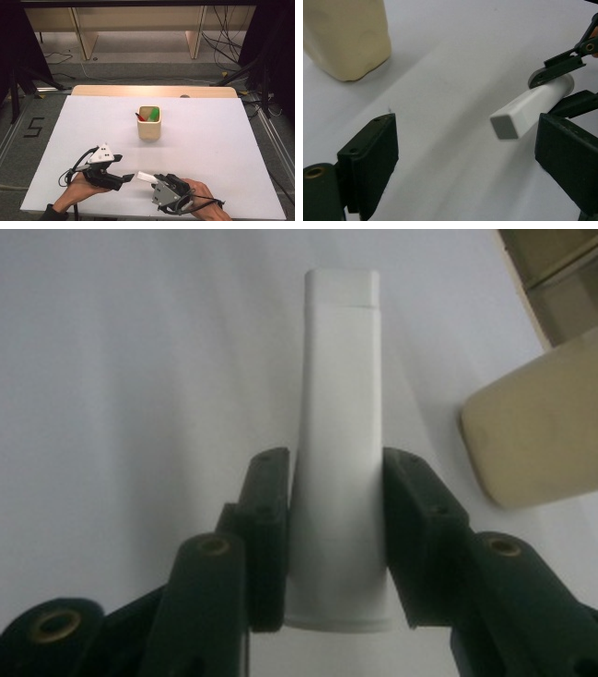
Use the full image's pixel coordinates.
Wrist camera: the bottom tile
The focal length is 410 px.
### More than 3 cm wide: is that true of the white tube at (339,454)? (yes/no)
no

### Tell me the distance between the camera and the white tube at (339,454). [centimetres] A rough figure will do.
8 cm

